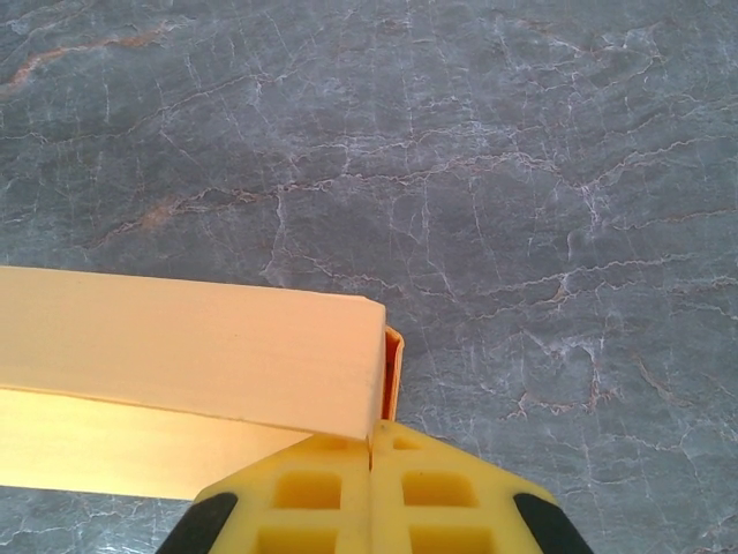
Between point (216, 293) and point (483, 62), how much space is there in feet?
0.616

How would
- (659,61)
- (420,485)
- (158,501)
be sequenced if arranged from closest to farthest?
(420,485)
(158,501)
(659,61)

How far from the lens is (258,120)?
0.227 m

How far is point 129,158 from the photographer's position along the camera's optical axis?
0.744 ft

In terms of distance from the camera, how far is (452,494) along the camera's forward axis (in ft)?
0.237

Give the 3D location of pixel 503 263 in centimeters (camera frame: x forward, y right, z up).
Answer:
(20.8, 6.0, 0.4)

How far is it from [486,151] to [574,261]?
0.067 m

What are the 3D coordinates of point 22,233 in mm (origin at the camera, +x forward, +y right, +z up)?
(223, -175, 20)

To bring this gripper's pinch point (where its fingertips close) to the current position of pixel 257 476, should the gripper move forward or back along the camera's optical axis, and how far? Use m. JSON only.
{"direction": "back", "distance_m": 0.025}

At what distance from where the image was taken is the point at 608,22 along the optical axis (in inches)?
8.93

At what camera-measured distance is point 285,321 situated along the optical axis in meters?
0.100

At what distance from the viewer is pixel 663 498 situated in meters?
0.188

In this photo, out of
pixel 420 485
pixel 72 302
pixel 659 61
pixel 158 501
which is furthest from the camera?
pixel 659 61

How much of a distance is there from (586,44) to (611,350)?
0.152 metres

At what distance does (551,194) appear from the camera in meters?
0.213

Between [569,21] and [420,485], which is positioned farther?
[569,21]

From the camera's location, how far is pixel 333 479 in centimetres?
7.1

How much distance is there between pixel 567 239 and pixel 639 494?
0.371ft

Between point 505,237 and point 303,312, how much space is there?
13.5cm

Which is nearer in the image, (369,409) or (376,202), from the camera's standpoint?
(369,409)

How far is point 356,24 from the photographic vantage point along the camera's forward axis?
0.234m

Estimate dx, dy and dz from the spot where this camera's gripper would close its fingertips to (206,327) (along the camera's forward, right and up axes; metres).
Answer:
(0.005, -0.037, 0.023)

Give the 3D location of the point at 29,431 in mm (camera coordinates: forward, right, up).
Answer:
(95, -73, -34)

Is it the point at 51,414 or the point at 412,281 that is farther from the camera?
the point at 412,281

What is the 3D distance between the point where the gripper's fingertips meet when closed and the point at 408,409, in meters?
0.110

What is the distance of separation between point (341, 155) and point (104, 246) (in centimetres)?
12.5

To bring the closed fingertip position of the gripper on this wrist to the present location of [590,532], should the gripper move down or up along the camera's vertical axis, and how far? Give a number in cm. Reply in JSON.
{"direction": "down", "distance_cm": 7.3}
